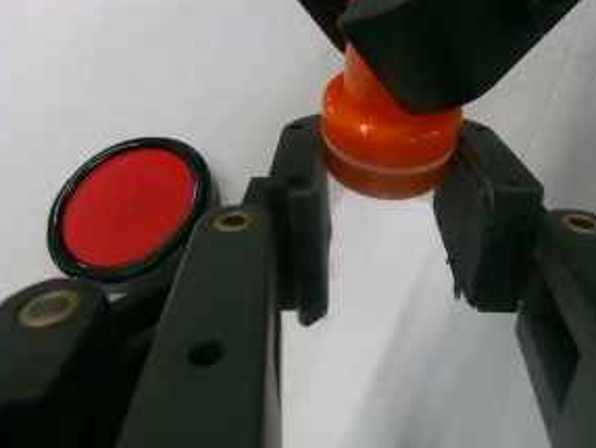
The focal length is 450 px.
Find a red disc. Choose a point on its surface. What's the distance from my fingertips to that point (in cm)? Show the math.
Where the fingertips would meet: pixel (372, 178), depth ≈ 10.8 cm
Red disc: pixel (130, 203), depth ≈ 18.4 cm
Forward = object depth - fingertip depth = 18.4 - 10.8 = 7.6 cm
Right of the fingertips ≈ -9.6 cm
Down from the fingertips ≈ 0.7 cm
Total distance = √(forward² + right² + down²) = √(7.6² + (-9.6)² + 0.7²) = 12.3 cm
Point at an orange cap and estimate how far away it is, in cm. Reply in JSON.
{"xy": [390, 146], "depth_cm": 8.1}
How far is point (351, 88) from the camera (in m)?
0.081
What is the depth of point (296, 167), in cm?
8.2
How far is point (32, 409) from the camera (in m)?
0.043
